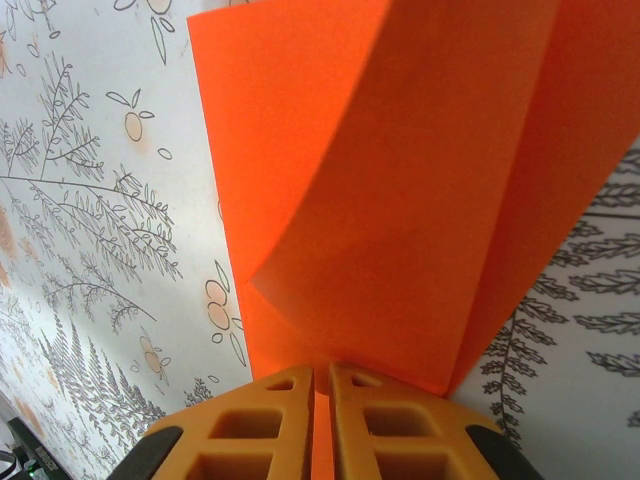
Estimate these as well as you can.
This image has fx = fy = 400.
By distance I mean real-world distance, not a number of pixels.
(1) What's the spatial distance between the spot at pixel (x=439, y=208) and the spot at pixel (x=528, y=422)? A rough figure will do.
Solution: Around 0.04 m.
(2) What's the spatial distance between the spot at pixel (x=277, y=400) and the spot at pixel (x=95, y=44)? A rough figure will do.
Solution: Around 0.11 m.
(3) What's the spatial distance between the spot at pixel (x=230, y=112) and the spot at pixel (x=23, y=446)? A rough figure will do.
Solution: Around 0.53 m.
(4) From where this photo was taken, how far away is the spot at pixel (x=528, y=422)? A rough figure will do.
Solution: Around 0.07 m.
